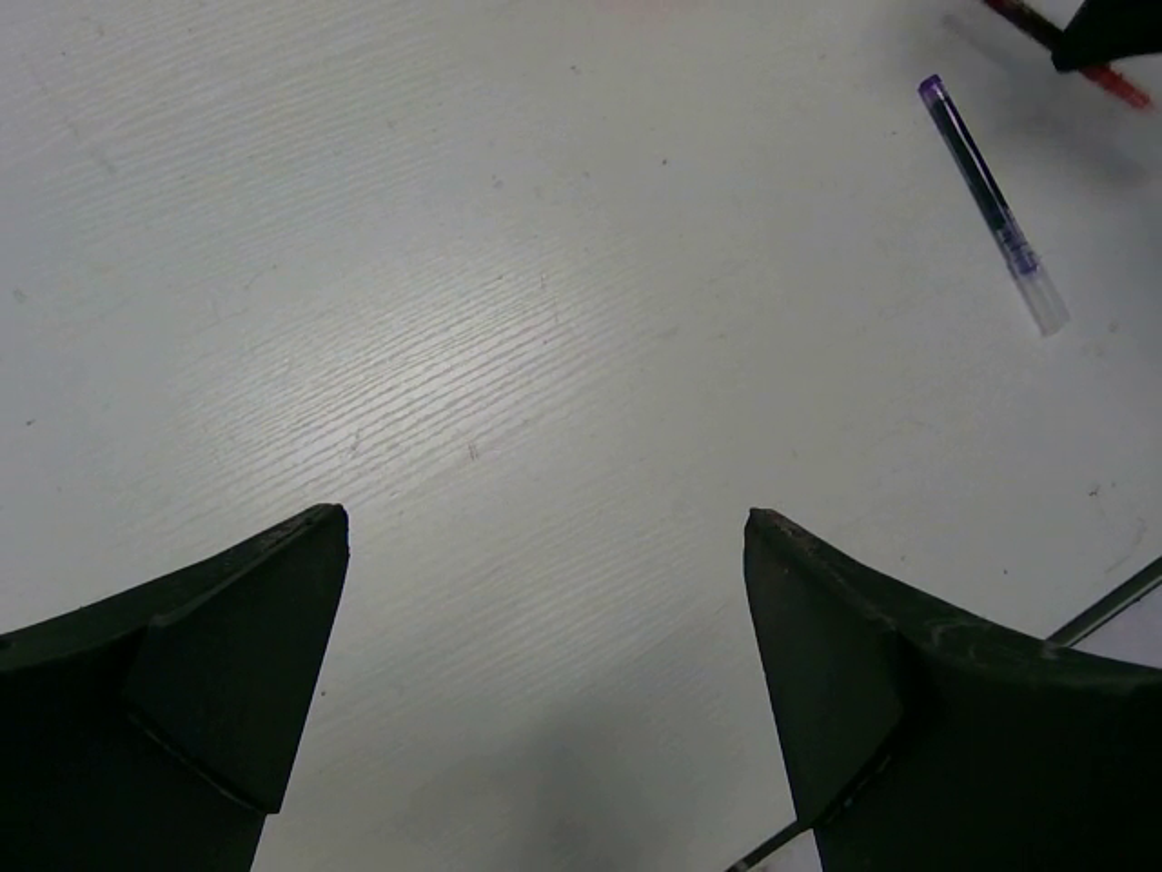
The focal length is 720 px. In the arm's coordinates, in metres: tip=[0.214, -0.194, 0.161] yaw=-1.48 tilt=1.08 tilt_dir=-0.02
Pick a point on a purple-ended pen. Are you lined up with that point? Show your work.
Purple-ended pen: at (1023, 262)
Going straight down, the gripper lands at: (488, 550)
Offset right in the picture ~ 0.262 m
Offset up in the picture ~ 0.142 m
Picture right, in the arm's axes = (cos(yaw), sin(yaw)) = (cos(-1.48), sin(-1.48)) = (0.091, -0.996)
Picture up, in the arm's axes = (-sin(yaw), cos(yaw)) = (0.996, 0.091)
Move = offset right * picture right + offset up * picture up = 0.262 * (0.091, -0.996) + 0.142 * (0.996, 0.091) = (0.165, -0.248) m
Goal = tip + move = (0.214, -0.194) + (0.165, -0.248) = (0.379, -0.442) m
Distance to move = sqrt(0.165**2 + (-0.248)**2) = 0.298 m
Lined up (within 0.02 m)? 0.298 >= 0.02, so no
